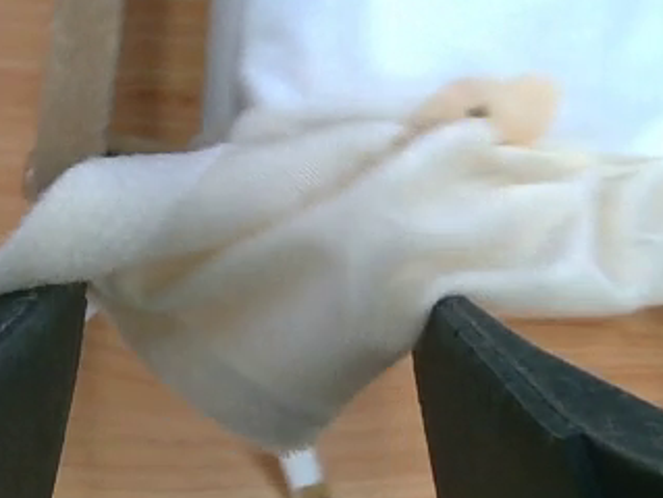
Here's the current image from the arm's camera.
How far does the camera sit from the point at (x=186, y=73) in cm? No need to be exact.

The range from the camera to the point at (x=186, y=73) is 31 cm.

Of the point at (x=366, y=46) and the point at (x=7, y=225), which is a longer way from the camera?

In terms of distance to the camera, between the point at (x=366, y=46) and the point at (x=7, y=225) the larger belongs to the point at (x=7, y=225).

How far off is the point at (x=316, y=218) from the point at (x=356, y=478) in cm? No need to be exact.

Straight-line distance, the point at (x=356, y=478) to the point at (x=316, y=218): 18 cm.

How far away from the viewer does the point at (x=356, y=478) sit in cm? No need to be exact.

The range from the camera to the point at (x=356, y=478) is 30 cm.

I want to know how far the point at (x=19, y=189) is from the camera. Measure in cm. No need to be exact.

The point at (x=19, y=189) sits 28 cm from the camera.

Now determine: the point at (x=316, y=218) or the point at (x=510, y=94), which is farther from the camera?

Ranking the point at (x=316, y=218) and the point at (x=510, y=94) by depth, the farther comes out as the point at (x=510, y=94).

